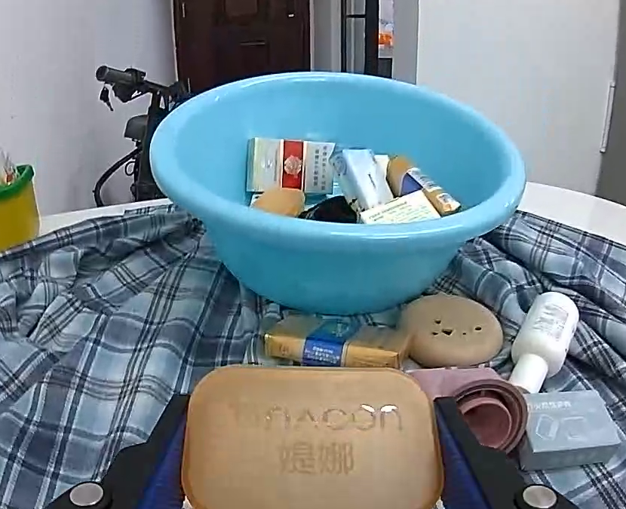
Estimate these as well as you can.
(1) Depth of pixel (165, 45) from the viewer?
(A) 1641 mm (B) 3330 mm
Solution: (B) 3330 mm
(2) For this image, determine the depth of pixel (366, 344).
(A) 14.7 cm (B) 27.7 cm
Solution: (B) 27.7 cm
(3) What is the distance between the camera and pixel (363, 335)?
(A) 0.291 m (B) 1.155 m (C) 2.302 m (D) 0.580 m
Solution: (A) 0.291 m
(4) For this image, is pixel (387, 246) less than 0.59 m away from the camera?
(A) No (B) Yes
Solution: (B) Yes
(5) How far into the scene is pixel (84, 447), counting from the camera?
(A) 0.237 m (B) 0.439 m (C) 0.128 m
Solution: (A) 0.237 m
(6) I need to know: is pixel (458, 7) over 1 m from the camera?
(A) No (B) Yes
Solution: (B) Yes
